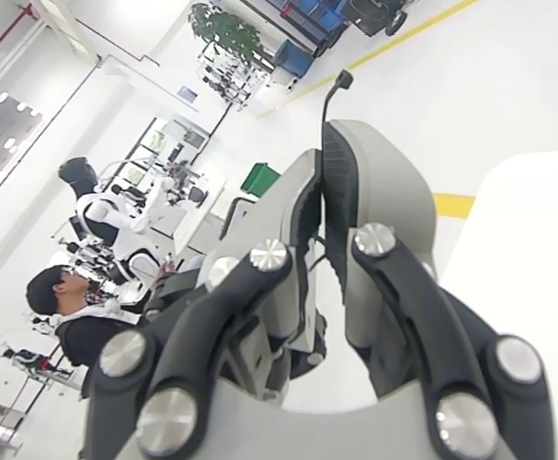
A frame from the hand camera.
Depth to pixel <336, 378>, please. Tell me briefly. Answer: Close to 1.72 meters.
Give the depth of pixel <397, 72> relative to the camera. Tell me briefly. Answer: 2.70 meters.
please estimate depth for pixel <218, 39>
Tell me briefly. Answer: Approximately 5.59 meters.
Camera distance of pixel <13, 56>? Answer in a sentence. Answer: It's 6.22 meters away.
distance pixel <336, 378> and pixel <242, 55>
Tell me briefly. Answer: About 5.16 meters.
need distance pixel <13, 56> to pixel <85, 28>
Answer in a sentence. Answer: It's about 1.13 meters.
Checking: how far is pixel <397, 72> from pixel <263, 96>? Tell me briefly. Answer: Looks like 3.72 meters.
